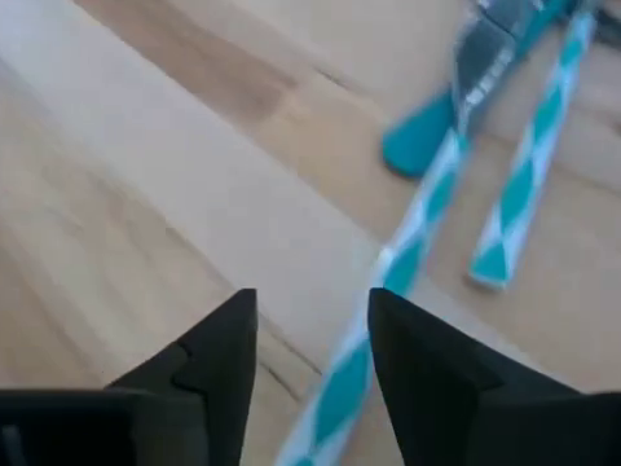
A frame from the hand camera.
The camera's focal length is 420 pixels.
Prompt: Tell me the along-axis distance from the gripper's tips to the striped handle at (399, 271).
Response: approximately 2cm

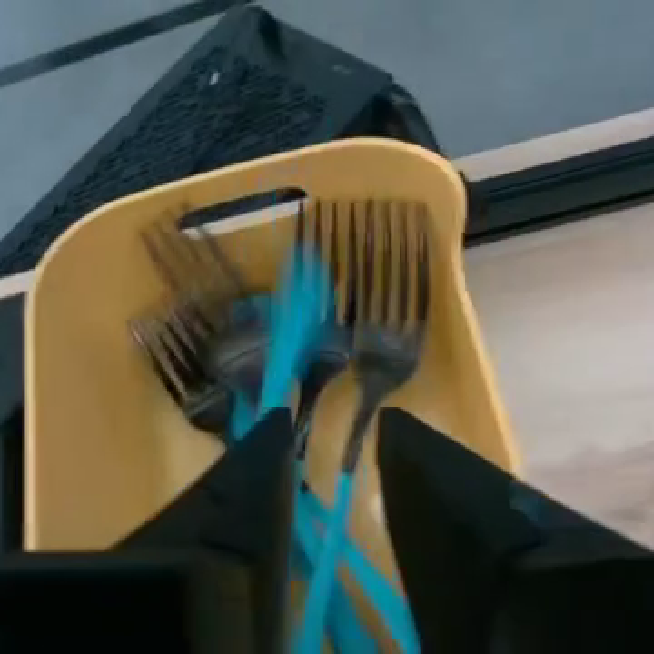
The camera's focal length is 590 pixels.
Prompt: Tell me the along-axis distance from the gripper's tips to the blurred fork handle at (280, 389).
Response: approximately 10cm

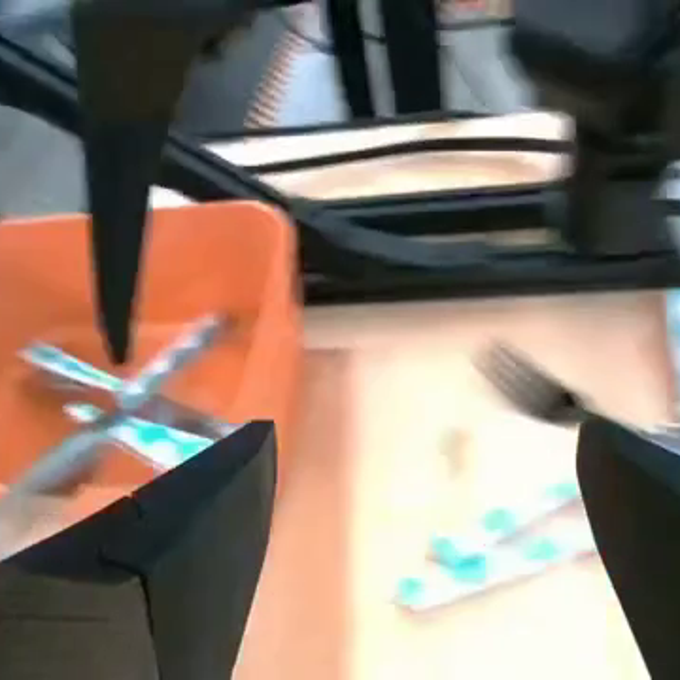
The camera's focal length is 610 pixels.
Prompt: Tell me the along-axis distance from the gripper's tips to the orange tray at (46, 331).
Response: approximately 23cm

